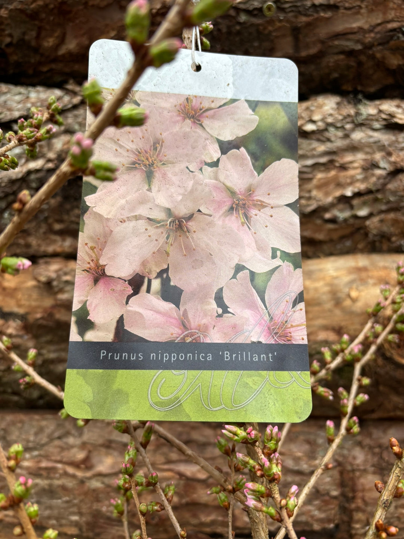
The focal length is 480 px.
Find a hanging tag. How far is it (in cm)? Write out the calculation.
Position in the image: (194, 250)
Edge pixels: (180, 417), (207, 53)
Span in pixels = √((207 − 180)² + (417 − 53)²) = 365 px
Physical span ≈ 13.2 cm
Depth = focal length × physical span / span in pixels = 480 × 13.2 / 365 = 17.4 cm
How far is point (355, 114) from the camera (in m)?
0.24
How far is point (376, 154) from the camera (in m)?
0.24
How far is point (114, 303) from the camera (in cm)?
17.0
